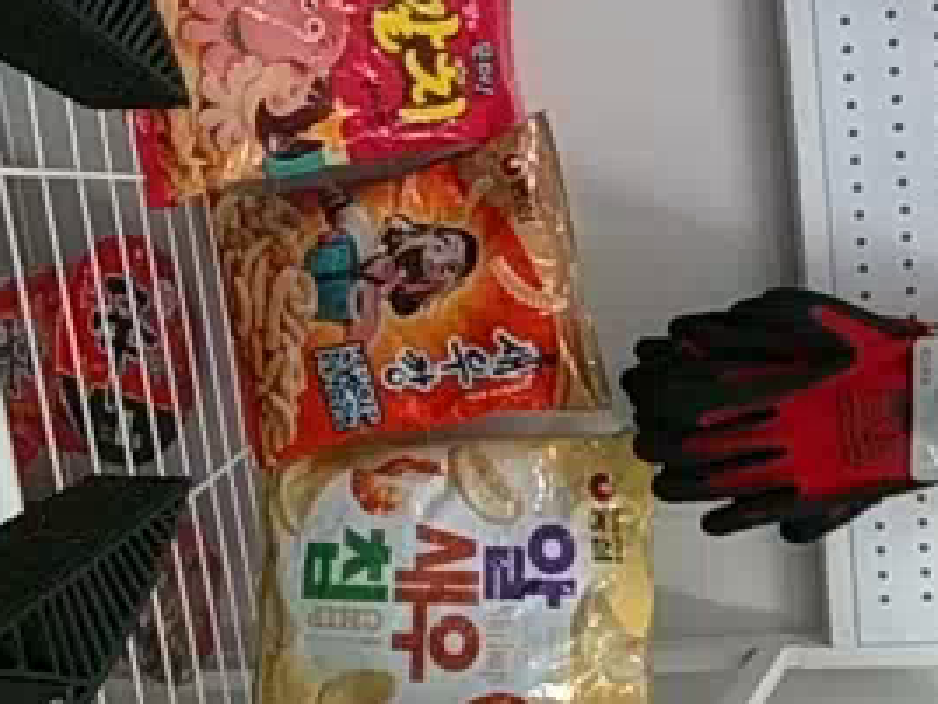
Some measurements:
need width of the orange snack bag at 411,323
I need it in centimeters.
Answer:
Approximately 20.2 centimeters
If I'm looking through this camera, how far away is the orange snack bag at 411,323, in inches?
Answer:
Approximately 16.9 inches
